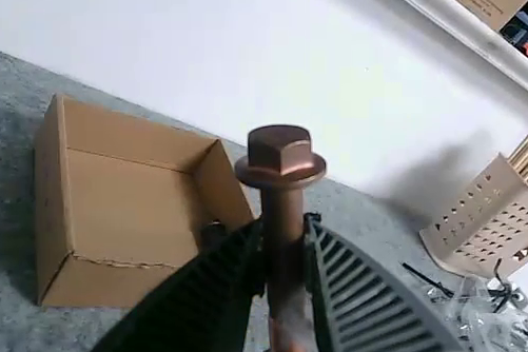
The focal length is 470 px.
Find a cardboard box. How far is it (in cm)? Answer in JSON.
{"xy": [131, 186], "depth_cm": 42.3}
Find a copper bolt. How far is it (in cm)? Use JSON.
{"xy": [280, 164], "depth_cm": 11.0}
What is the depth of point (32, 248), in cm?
31.7
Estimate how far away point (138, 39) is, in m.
0.463
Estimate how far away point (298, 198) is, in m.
0.119
